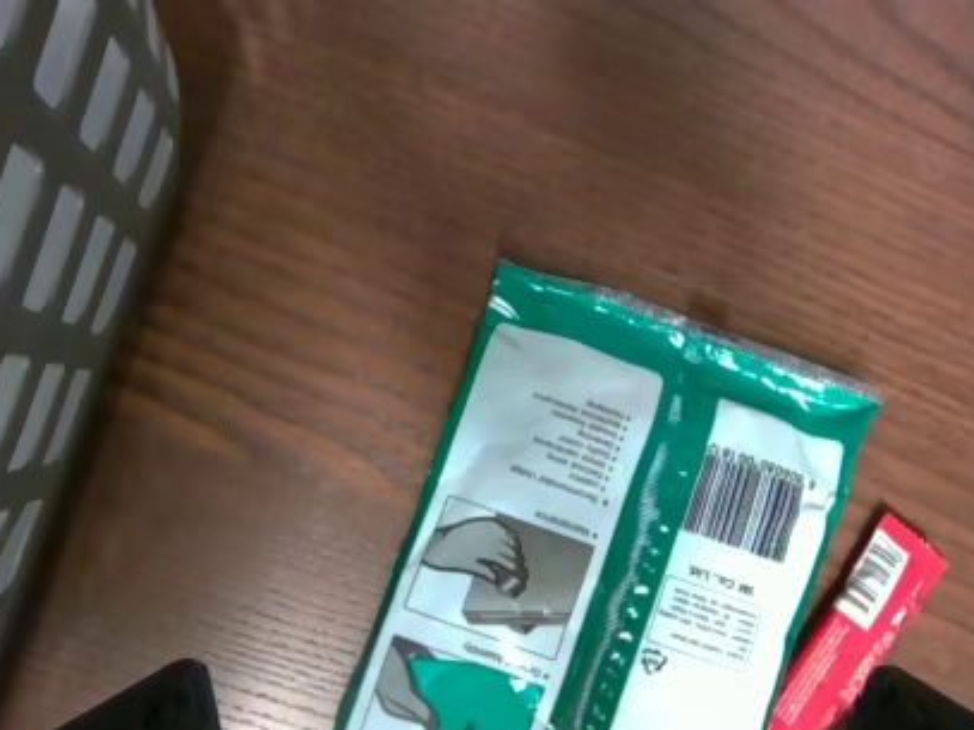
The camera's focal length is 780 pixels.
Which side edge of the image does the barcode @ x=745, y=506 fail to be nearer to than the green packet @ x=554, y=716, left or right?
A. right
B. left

B

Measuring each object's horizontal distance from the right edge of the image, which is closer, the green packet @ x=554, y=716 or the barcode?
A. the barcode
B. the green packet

A

